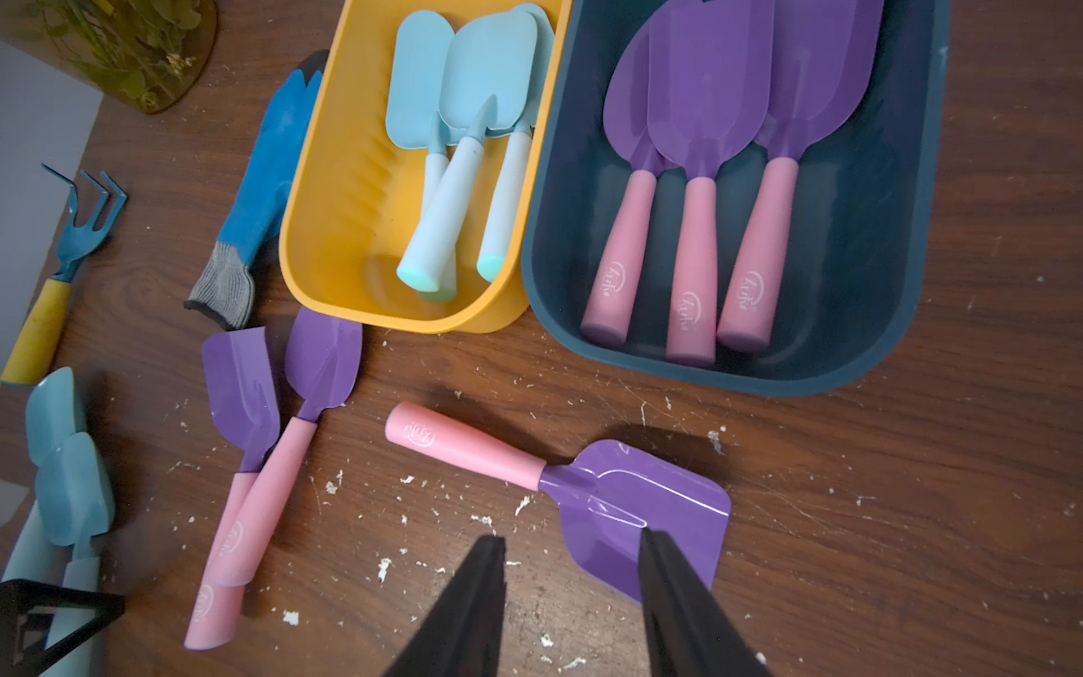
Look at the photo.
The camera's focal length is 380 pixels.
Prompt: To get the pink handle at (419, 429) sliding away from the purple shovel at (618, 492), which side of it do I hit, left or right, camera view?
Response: right

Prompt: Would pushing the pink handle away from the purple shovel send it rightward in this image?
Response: no

